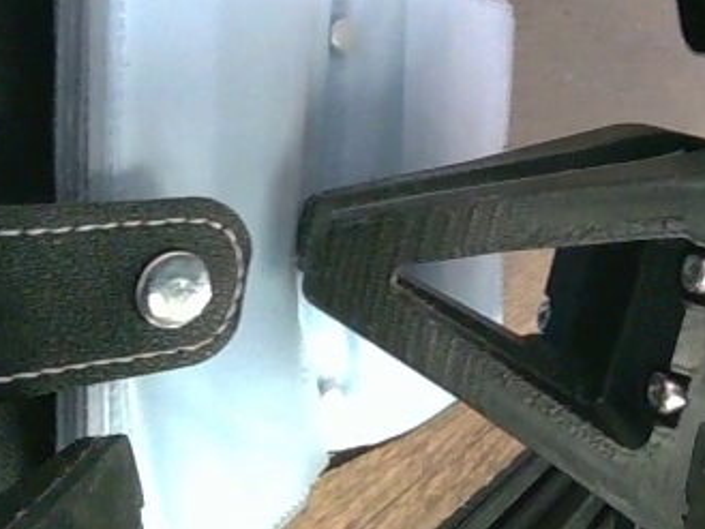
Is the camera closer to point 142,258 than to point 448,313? yes
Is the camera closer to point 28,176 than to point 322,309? yes
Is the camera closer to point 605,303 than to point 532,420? no
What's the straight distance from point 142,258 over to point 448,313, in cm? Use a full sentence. From point 142,258 to point 448,313 it is 5.7 centimeters.
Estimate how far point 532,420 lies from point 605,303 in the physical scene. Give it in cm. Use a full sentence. Going straight from point 605,303 to point 532,420 covers 3.8 centimeters.
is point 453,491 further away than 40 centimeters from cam no
